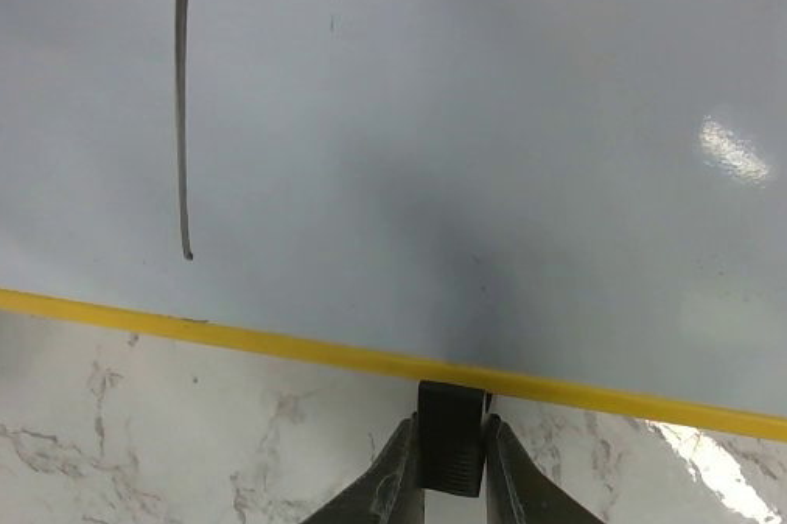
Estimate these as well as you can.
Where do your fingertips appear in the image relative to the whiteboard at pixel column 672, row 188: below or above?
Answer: below
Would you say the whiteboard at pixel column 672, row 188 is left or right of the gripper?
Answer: right
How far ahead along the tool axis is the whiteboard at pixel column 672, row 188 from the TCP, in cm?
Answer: 4.3 centimeters
